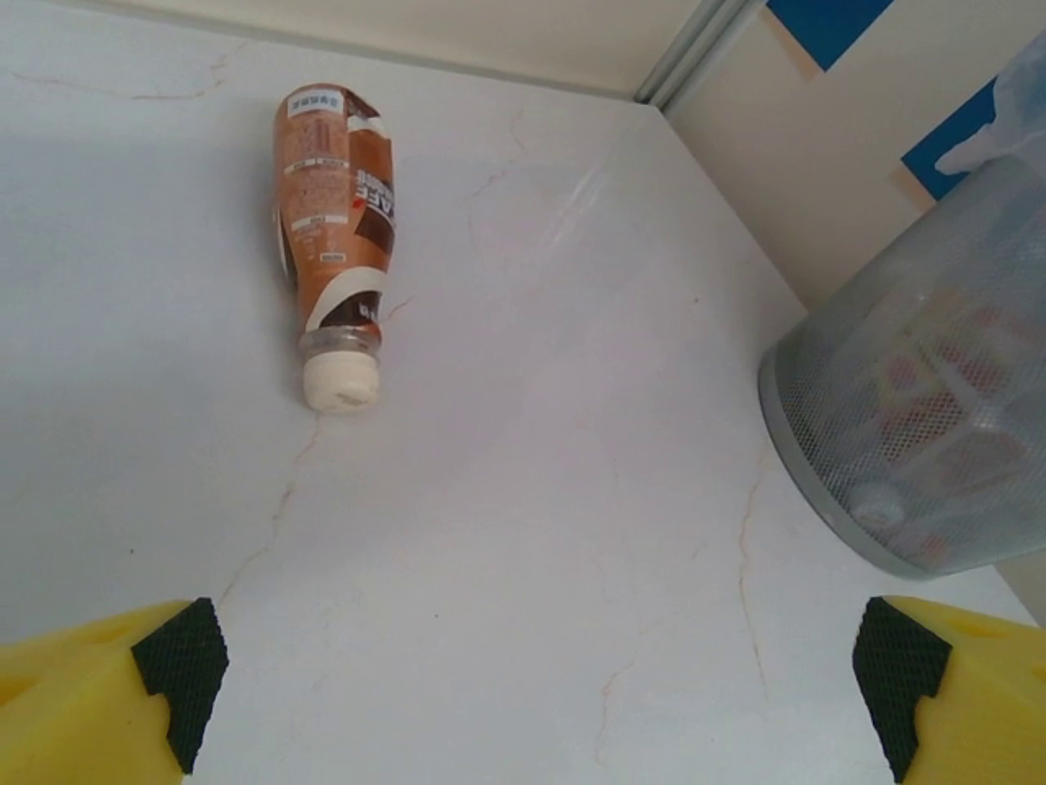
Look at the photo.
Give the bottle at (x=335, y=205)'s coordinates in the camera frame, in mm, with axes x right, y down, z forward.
(-86, -85, 293)
